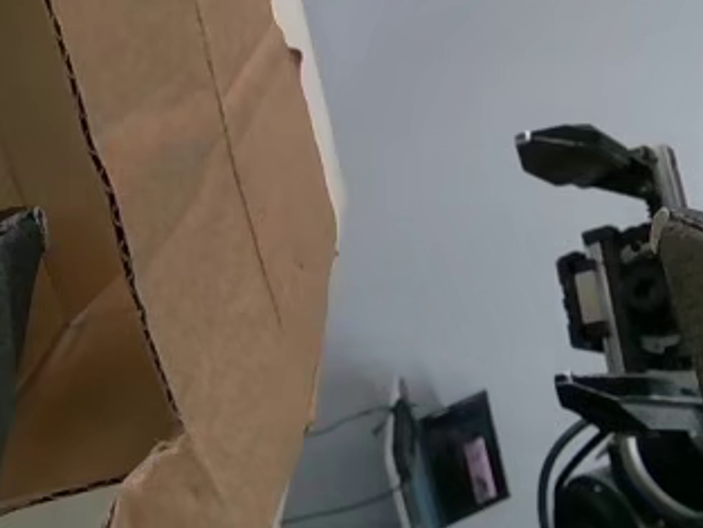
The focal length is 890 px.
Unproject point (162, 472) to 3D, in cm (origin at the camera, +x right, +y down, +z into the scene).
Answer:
(-2.1, 2.3, 9.8)

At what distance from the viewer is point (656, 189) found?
305mm

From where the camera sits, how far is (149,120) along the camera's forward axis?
104 millimetres

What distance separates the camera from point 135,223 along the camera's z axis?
9.9 centimetres

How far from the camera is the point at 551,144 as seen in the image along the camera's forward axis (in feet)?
0.913

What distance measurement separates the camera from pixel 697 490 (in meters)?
0.428

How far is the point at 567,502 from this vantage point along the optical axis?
454 mm

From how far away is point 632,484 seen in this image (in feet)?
1.427

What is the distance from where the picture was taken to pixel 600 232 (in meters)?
0.317

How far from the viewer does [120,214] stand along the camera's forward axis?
96mm
